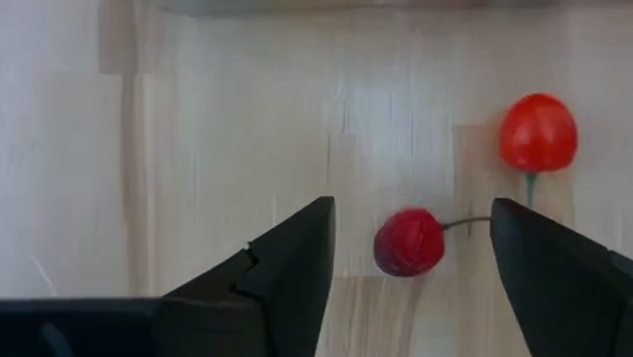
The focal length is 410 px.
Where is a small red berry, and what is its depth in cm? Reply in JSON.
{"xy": [408, 241], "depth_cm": 11.7}
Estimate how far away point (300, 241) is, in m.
0.077
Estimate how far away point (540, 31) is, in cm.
14.3
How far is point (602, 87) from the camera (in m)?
0.146
